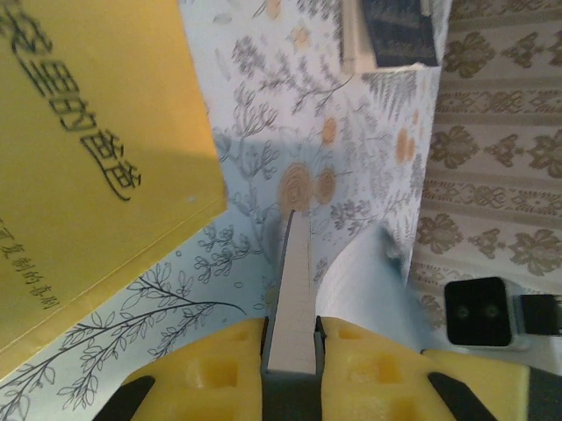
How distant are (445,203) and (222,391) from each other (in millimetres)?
565

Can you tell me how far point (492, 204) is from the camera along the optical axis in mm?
516

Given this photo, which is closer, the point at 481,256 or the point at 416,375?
the point at 416,375

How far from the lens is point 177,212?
12.6 cm

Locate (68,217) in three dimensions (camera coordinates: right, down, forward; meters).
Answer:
(-0.060, 0.002, 0.095)

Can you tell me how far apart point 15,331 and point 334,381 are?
3.31 inches

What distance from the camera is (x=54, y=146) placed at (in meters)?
0.089

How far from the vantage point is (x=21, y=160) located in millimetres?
83

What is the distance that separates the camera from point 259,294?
0.203 m

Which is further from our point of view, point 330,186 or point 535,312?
point 330,186

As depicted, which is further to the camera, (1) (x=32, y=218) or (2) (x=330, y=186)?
(2) (x=330, y=186)

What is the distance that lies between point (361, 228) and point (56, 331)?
26.5cm

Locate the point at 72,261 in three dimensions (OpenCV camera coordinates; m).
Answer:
(-0.061, 0.015, 0.098)

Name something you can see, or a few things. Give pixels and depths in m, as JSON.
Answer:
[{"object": "orange-yellow book", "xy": [89, 175], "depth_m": 0.097}]

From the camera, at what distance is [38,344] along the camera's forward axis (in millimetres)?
95

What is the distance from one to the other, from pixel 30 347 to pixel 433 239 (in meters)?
0.570

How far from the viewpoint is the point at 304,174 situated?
222mm

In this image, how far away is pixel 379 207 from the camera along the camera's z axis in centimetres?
35.7
